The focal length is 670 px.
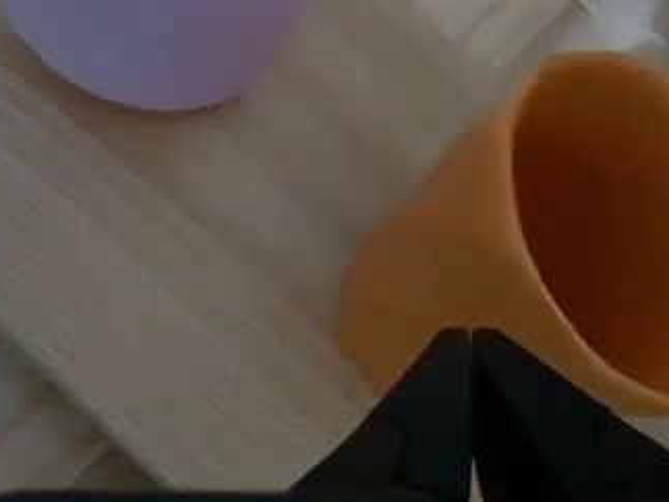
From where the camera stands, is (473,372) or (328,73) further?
(328,73)

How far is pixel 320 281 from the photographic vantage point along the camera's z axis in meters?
0.22

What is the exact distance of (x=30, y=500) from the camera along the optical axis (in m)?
0.04

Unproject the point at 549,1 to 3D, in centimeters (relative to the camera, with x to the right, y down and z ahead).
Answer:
(13.5, -15.6, 40.4)

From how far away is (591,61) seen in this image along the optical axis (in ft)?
0.54

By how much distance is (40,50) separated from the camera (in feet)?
0.64

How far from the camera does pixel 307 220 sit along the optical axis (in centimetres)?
22.6

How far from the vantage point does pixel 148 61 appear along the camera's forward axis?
0.18 m

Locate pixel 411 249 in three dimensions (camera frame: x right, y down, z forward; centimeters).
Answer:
(2.1, 0.0, 18.1)

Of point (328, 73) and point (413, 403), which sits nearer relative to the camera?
point (413, 403)

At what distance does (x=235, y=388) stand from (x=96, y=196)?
68mm

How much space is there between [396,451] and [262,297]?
5.84 inches

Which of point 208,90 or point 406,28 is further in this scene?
point 406,28

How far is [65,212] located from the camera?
0.638 feet

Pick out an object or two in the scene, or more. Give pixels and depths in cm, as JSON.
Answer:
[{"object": "orange mug", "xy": [570, 241], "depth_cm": 21.6}]

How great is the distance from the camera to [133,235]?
20.0 centimetres

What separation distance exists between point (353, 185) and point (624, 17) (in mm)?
303

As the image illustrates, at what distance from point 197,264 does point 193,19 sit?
7.2cm
